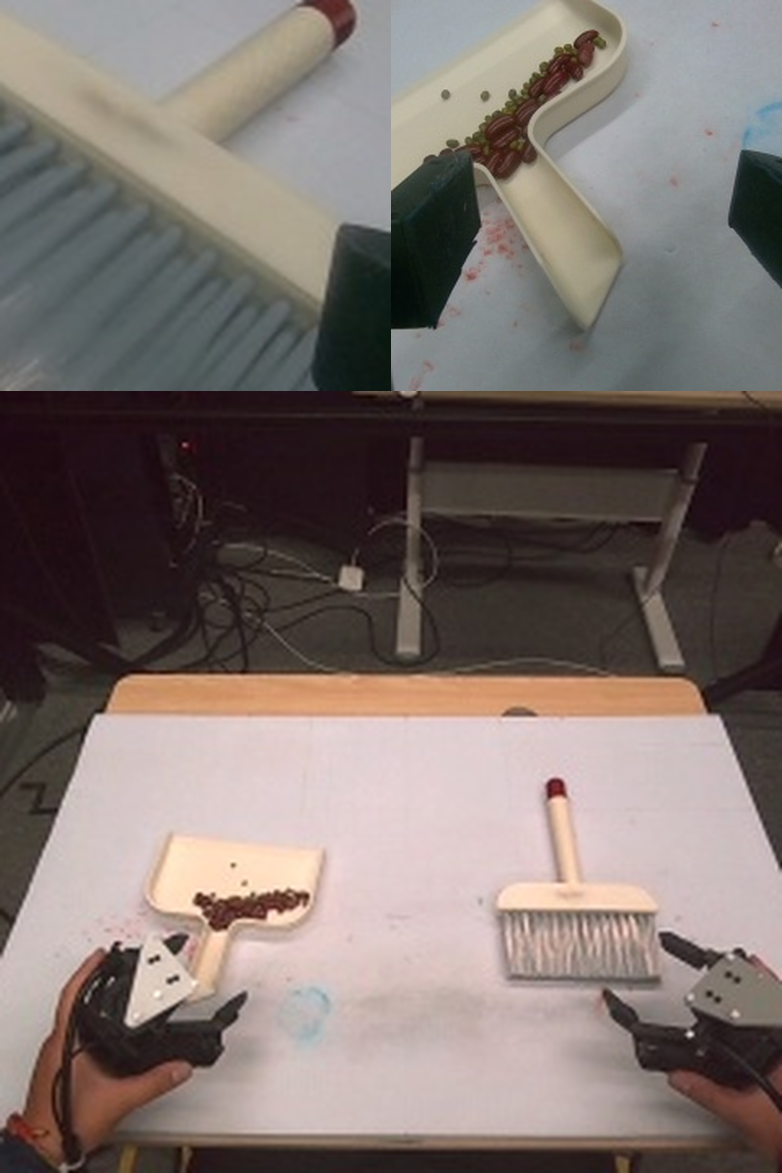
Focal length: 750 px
| pixel x=150, y=330 vs pixel x=136, y=1 farther | pixel x=136, y=1 |
| depth of the brush at pixel x=39, y=250 (inches) | 6.4 |
| pixel x=347, y=188 distance from viewpoint (inches) | 10.4 |
| more distant: pixel x=337, y=361 or pixel x=123, y=213 | pixel x=123, y=213 |
| pixel x=154, y=299 camera depth (inches) | 6.5 |
